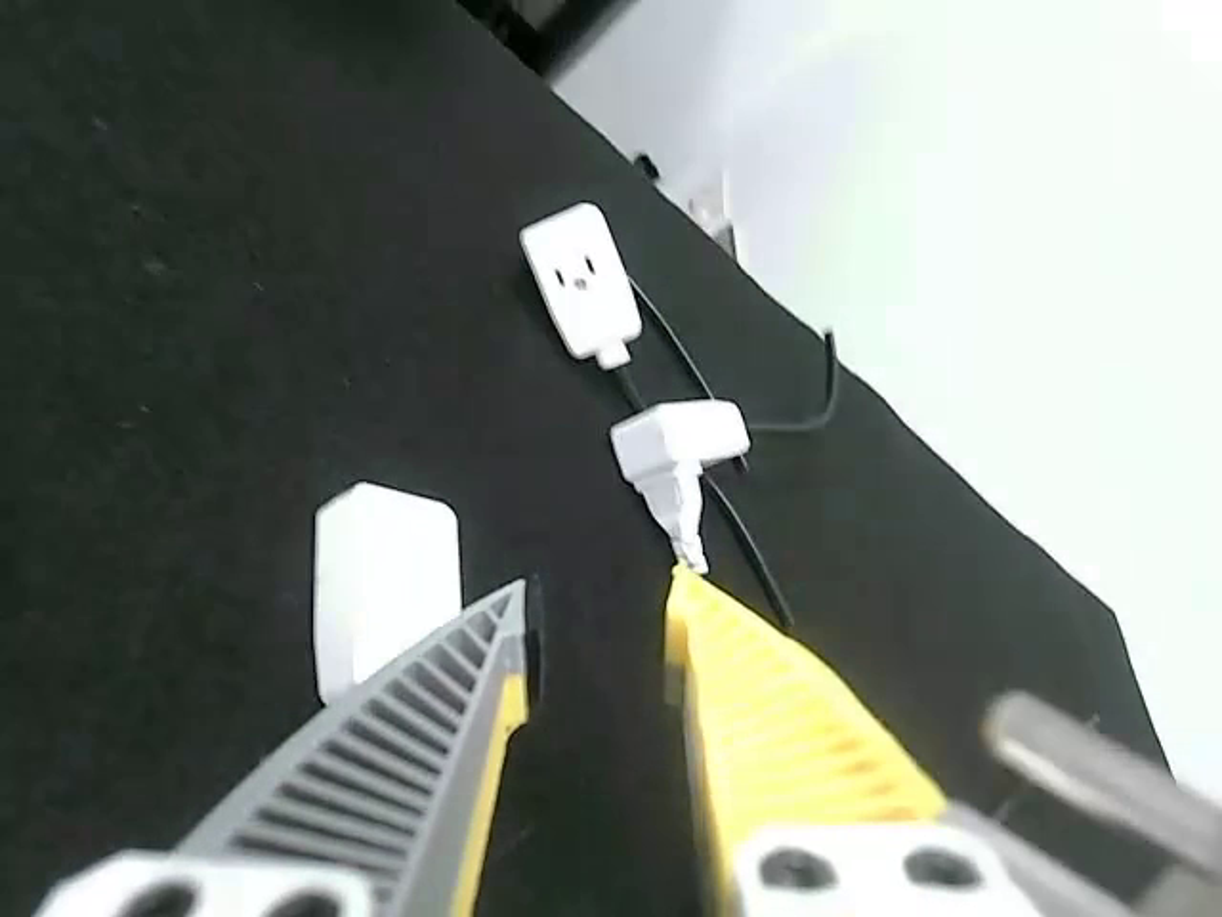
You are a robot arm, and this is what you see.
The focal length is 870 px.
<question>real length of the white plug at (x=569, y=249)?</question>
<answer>2.3 inches</answer>
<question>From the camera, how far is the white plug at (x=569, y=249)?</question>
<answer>12.1 inches</answer>
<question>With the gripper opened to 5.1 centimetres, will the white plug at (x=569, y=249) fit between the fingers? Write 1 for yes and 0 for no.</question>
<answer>1</answer>
